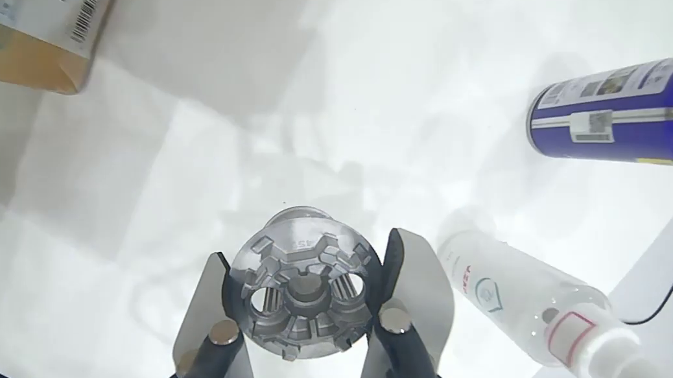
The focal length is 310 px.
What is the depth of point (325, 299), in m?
0.11
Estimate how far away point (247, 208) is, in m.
0.20
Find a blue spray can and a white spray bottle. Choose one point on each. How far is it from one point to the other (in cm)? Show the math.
Blue spray can: pixel (633, 108), depth ≈ 11.8 cm
White spray bottle: pixel (529, 312), depth ≈ 12.8 cm
Offset in the image plane ≈ 9.4 cm
Depth offset = 12.8 - 11.8 = 1.0 cm
Total distance = sqrt(offset in the image plane^2 + depth offset^2) = sqrt(9.4^2 + 1.0^2) = 9.5 cm
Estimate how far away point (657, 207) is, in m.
0.20
